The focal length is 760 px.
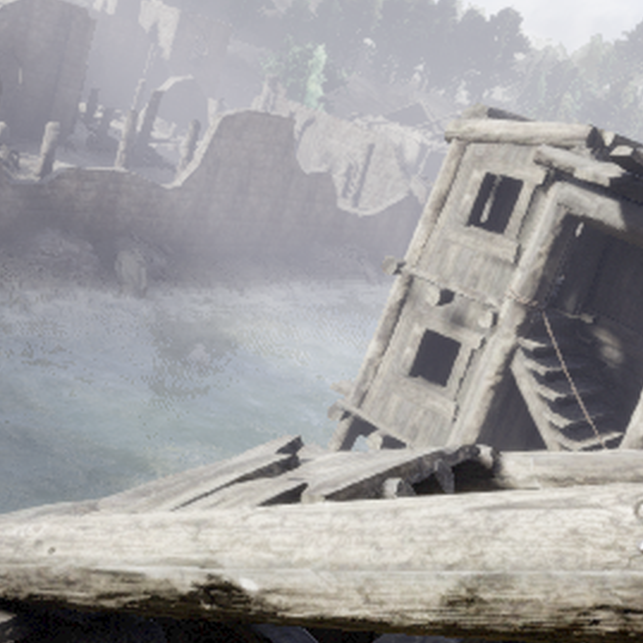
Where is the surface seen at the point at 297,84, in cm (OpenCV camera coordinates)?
(-246, -2361, 7344)

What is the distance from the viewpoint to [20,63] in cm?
3376

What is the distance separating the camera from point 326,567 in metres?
2.81

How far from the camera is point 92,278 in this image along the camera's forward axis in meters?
27.7

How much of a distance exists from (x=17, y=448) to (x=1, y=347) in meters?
4.91

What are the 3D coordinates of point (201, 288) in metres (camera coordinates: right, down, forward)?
(-5.02, -1.49, 31.48)

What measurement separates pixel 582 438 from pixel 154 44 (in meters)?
58.8

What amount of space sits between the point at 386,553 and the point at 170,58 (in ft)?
213

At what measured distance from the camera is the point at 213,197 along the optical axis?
109ft

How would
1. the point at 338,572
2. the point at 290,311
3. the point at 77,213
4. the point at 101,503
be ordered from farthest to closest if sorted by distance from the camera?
the point at 290,311 > the point at 77,213 > the point at 101,503 > the point at 338,572

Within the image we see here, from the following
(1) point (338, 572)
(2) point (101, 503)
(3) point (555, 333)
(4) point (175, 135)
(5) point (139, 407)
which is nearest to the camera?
(1) point (338, 572)

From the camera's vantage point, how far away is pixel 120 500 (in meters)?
6.61

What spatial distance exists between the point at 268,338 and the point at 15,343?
1051 centimetres

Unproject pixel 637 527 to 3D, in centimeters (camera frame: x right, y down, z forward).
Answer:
(85, 54, 227)

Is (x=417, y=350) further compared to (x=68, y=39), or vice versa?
(x=68, y=39)

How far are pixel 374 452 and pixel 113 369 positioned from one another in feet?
54.5

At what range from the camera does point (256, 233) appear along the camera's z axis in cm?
3648

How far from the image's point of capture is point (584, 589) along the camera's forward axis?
2.31 m

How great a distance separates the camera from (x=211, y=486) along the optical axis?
5.94m

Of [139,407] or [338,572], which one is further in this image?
[139,407]

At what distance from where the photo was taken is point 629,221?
1098cm

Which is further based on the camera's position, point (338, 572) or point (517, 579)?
point (338, 572)

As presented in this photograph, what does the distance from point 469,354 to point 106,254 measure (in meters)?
20.0
